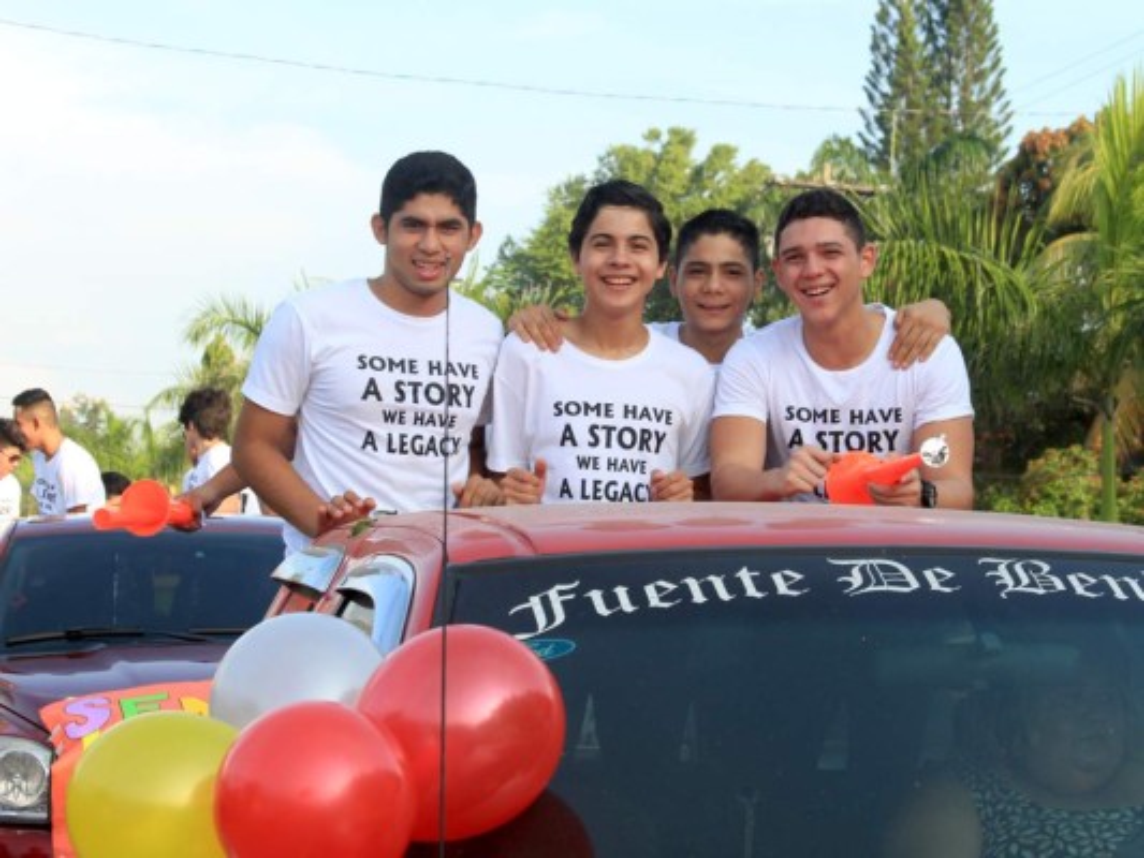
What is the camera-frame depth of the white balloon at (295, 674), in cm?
285.4
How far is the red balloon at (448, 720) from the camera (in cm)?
250.8
